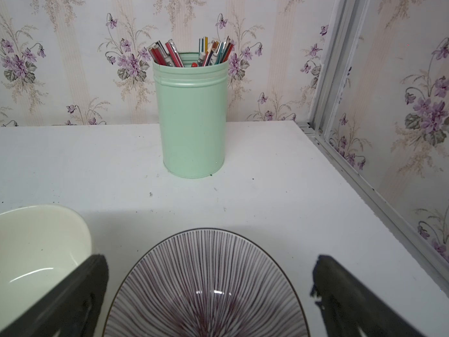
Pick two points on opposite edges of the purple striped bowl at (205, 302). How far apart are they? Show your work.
Actual size: about 10.8 cm
Edge pixels: (122, 282), (290, 282)
Apparent size = 290 - 122 = 168 px
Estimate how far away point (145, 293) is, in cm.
15.0
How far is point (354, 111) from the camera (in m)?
0.44
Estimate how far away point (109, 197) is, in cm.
30.2
